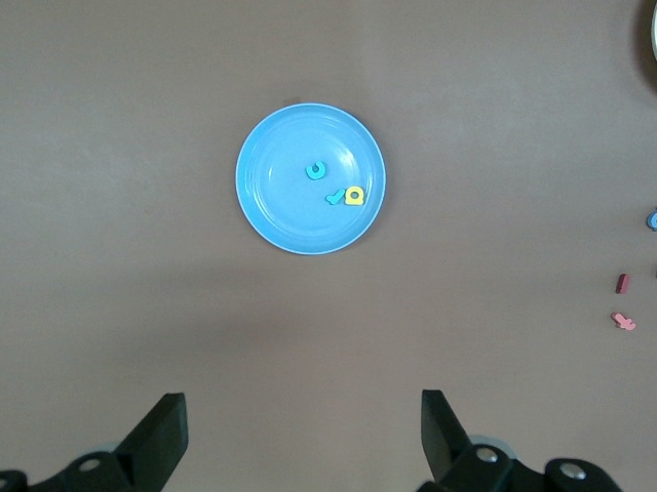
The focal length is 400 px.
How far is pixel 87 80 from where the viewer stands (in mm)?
534

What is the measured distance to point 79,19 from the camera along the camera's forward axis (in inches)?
20.55

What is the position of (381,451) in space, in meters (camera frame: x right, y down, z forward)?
(0.077, 0.313, 0.615)

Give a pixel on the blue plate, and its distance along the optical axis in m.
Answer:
(277,195), 0.548 m

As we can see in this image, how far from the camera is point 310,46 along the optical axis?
51.9cm

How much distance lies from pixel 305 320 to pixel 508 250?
30.6 centimetres

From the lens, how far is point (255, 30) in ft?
1.698

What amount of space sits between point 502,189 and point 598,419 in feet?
1.261

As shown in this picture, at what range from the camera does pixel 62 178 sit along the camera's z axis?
21.95 inches

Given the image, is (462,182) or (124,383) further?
(124,383)

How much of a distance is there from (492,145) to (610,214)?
0.193 meters

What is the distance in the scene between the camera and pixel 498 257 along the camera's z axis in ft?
1.833

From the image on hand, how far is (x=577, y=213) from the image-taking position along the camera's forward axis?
54.6 cm

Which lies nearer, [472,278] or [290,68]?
[290,68]

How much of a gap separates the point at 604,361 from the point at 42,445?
34.50 inches

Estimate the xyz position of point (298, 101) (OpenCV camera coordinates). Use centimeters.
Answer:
(-4.5, -19.9, 53.2)

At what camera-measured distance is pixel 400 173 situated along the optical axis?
543mm
